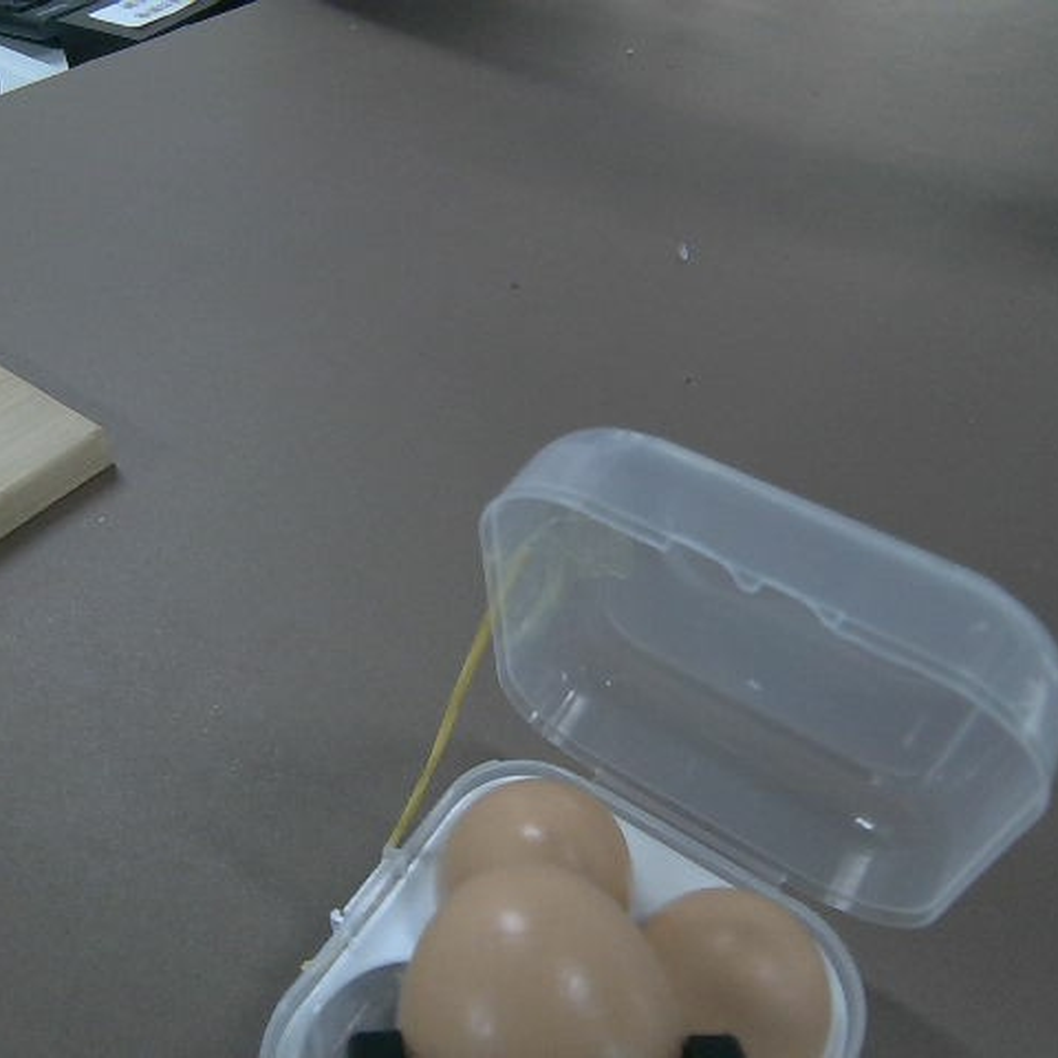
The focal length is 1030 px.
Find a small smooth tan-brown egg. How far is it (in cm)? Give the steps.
Pixel: (532, 821)
Opposite edges: (453, 833), (624, 845)
Apparent size = sqrt((624 - 453)**2 + (845 - 833)**2) = 171 px
Actual size ~ 3.7 cm
Depth = focal length * actual size / apparent size = 1030 * 3.7 / 171 = 22.3 cm
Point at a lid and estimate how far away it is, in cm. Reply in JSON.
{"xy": [827, 699], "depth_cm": 22.7}
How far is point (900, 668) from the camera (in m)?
0.19
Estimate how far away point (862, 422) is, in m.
0.40
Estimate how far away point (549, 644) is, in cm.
23.5
